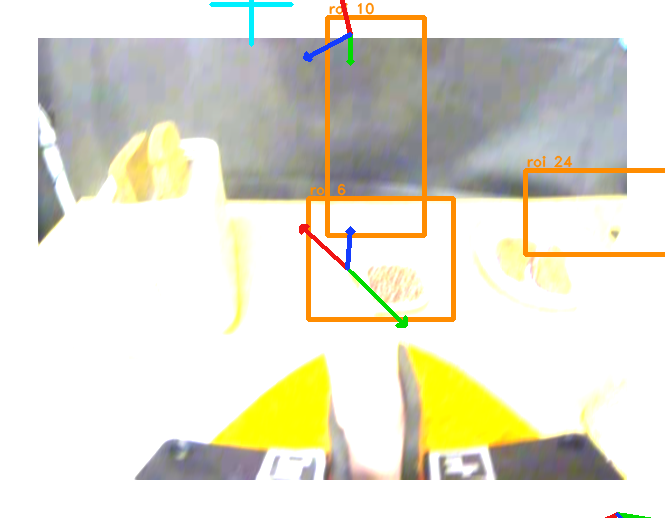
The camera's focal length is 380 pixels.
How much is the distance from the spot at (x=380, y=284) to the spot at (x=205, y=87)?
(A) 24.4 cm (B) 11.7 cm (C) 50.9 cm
C
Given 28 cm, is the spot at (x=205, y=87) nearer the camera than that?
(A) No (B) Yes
A
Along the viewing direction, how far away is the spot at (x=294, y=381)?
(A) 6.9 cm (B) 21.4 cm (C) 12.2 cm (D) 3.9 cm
C
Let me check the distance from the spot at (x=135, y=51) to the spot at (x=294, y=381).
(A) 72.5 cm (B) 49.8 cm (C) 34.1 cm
A
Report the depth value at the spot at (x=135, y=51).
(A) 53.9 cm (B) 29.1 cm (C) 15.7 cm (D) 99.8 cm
A
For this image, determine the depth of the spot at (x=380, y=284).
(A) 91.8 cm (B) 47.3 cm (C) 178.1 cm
B
